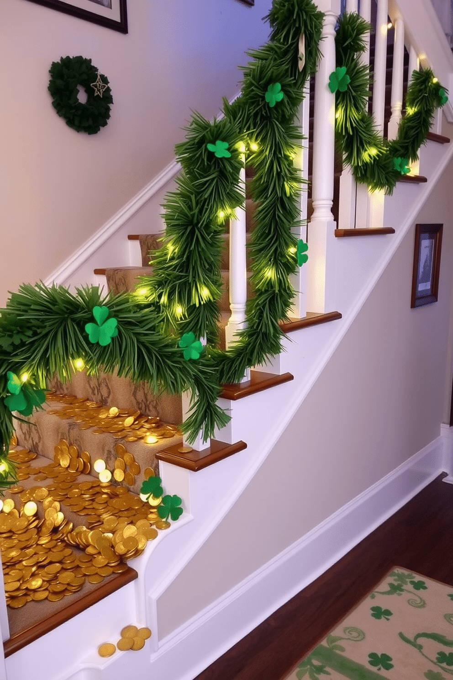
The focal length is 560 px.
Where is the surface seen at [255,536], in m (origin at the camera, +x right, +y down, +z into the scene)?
(0.09, 0.64, 1.80)

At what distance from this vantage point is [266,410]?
1.77 metres

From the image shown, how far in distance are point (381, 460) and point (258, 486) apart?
2.97 ft

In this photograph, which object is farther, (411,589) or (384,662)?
(411,589)

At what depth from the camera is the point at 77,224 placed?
7.79 feet

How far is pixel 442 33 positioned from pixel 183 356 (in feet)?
6.14

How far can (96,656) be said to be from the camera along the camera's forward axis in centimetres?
135

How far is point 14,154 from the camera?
6.93 ft

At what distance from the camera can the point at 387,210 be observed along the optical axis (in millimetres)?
2174

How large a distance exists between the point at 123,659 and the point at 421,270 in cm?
194

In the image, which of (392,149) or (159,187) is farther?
(159,187)

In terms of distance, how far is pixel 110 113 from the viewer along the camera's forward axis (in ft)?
7.90

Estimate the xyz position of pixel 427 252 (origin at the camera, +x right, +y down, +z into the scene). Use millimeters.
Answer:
(921, -400, 2543)

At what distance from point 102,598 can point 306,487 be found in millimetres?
895

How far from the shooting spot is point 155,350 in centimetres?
130

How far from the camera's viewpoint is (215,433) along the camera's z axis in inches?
65.8

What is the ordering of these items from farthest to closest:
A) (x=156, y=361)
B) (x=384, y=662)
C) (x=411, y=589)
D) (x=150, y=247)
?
(x=150, y=247) → (x=411, y=589) → (x=384, y=662) → (x=156, y=361)

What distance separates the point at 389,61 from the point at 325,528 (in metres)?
2.59

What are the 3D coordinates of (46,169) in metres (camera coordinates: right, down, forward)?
(-0.72, -0.68, 2.22)

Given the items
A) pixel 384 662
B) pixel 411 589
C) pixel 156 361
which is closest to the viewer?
pixel 156 361

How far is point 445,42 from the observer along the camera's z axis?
91.8 inches

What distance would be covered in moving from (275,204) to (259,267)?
19 centimetres

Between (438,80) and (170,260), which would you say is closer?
(170,260)
